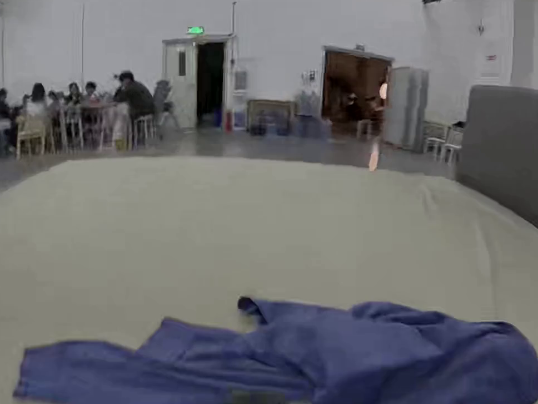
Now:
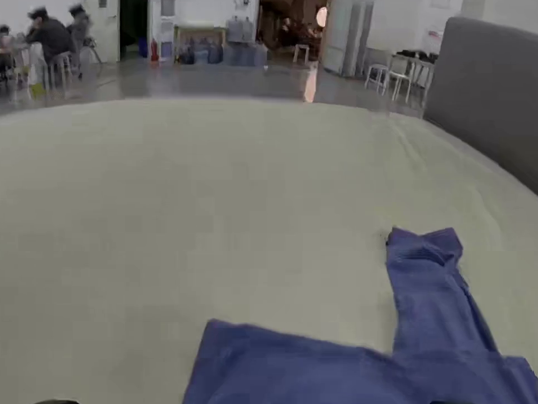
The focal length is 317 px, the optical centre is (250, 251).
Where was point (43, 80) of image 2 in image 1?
[127, 137]
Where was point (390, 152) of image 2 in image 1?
[412, 199]
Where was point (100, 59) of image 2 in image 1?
[179, 125]
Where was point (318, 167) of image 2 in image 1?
[349, 205]
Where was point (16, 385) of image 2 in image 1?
[147, 278]
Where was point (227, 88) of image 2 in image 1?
[293, 158]
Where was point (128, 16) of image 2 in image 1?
[205, 87]
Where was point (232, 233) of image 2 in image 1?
[284, 231]
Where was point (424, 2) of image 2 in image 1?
[477, 72]
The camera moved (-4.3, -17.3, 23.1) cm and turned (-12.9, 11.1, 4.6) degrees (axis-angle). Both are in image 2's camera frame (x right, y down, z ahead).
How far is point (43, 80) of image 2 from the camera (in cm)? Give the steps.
Same point in image 1: (127, 137)
Lens distortion: too large to triangulate
Depth ≈ 336.0 cm
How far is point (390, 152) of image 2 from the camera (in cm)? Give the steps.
Same point in image 1: (412, 199)
Lens distortion: too large to triangulate
Depth ≈ 77.4 cm
